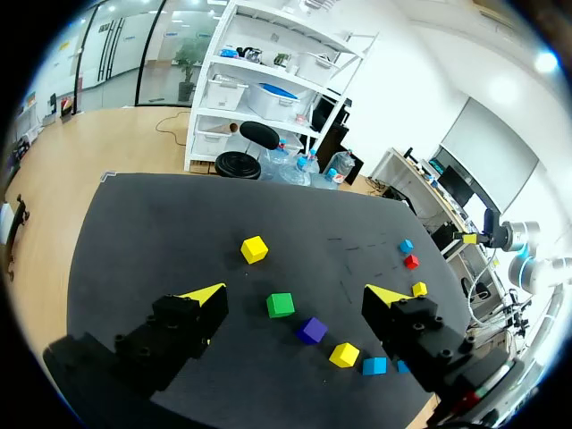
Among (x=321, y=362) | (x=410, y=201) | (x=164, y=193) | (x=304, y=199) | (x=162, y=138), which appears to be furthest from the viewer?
(x=410, y=201)

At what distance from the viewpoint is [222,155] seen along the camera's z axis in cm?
114.0

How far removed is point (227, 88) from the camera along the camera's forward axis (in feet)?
3.385

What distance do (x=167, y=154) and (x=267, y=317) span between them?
1848 mm

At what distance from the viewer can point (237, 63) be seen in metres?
0.901

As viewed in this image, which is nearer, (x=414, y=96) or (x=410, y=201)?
(x=414, y=96)

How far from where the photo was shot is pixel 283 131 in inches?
67.08

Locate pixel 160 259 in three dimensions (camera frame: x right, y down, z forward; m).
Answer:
(-0.204, 0.063, 0.229)

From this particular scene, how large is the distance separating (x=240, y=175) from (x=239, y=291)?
970 mm

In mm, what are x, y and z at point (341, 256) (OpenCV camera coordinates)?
(104, 85, 401)

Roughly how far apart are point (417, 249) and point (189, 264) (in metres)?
0.708

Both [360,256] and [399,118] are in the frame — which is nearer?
[360,256]

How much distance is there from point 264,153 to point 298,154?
37.4cm

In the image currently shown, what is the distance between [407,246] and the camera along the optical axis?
20.24 inches

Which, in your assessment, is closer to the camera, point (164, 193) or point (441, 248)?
point (164, 193)

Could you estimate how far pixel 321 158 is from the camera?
197.0 centimetres

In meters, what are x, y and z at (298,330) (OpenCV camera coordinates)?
(0.007, 0.165, 0.243)

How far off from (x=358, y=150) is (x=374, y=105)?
0.710 meters

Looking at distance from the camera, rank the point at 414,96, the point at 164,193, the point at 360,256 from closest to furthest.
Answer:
the point at 164,193 → the point at 360,256 → the point at 414,96

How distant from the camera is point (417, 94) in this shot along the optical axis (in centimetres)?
170.8

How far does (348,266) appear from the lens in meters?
0.387

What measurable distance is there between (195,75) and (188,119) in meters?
0.888

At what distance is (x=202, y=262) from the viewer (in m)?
0.263
